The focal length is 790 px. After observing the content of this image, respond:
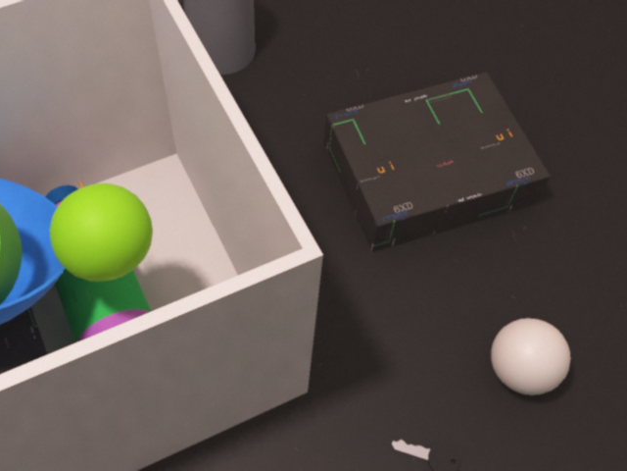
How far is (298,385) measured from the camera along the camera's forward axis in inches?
23.00

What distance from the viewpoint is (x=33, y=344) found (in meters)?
0.551

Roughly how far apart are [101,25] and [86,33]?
0.040 ft

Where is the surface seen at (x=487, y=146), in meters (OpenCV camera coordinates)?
(0.148, -0.076, 0.680)

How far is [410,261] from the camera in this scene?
67.2 centimetres

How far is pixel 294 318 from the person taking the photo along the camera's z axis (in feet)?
1.554

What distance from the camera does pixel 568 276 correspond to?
67.1 centimetres

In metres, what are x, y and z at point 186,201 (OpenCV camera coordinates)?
(-0.112, -0.030, 0.688)

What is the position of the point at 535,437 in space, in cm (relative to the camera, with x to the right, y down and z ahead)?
(16.6, 15.1, 60.1)

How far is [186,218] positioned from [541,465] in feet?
1.133

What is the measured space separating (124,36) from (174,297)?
0.689 feet

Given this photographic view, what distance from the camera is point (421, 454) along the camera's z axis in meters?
0.587

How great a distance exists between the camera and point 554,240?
27.09 inches

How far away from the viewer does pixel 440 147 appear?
0.678 metres

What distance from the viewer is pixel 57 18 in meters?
0.529

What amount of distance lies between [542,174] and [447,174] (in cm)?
7.9
